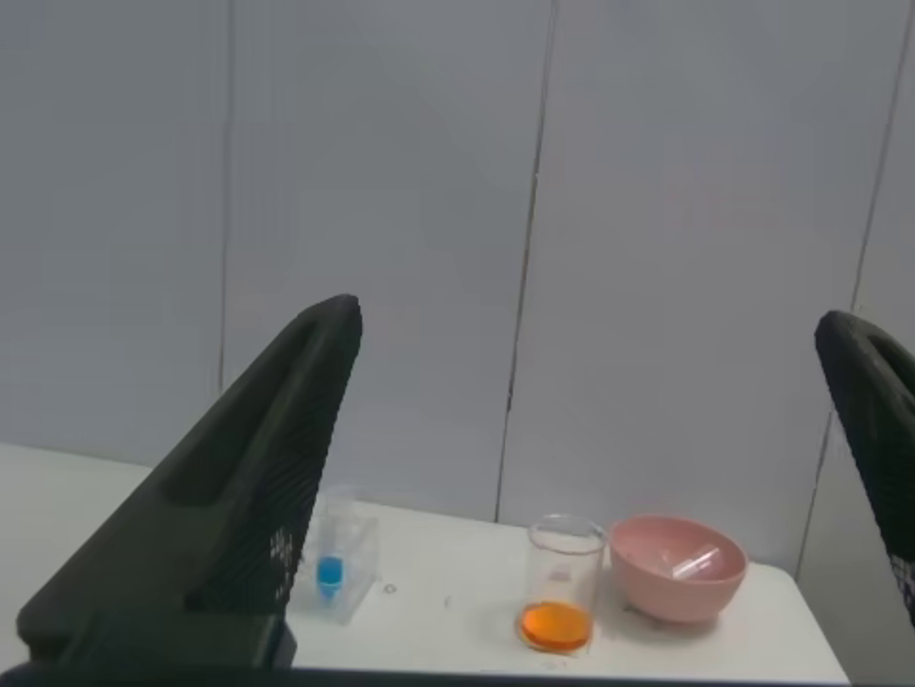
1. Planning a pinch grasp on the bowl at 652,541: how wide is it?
roughly 14.2 cm
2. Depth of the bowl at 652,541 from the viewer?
73.0 cm, roughly.
